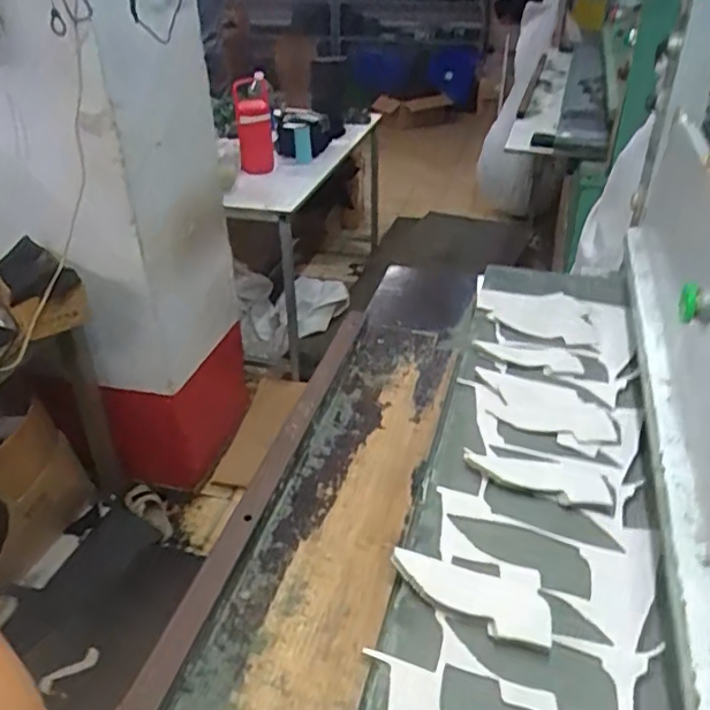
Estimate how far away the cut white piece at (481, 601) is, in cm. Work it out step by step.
Endpoints: (395, 568), (551, 611)
Physical size ≈ 14.9 cm
Size in the image = √((551 - 395)² + (611 - 568)²) = 162 px
Focal length ≈ 650 px
Depth = focal length × physical size / size in the image = 650 × 14.9 / 162 = 59.8 cm
